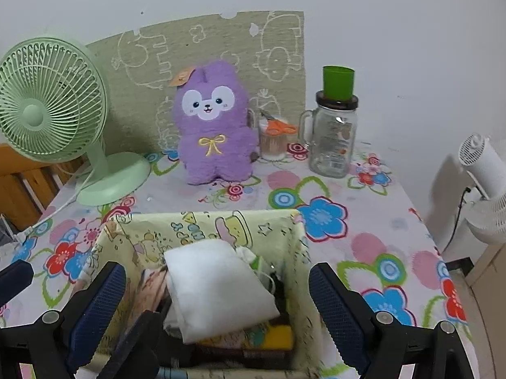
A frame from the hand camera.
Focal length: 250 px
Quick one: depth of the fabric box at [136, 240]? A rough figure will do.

27 cm.

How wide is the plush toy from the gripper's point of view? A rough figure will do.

12 cm.

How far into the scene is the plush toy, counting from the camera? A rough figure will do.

40 cm.

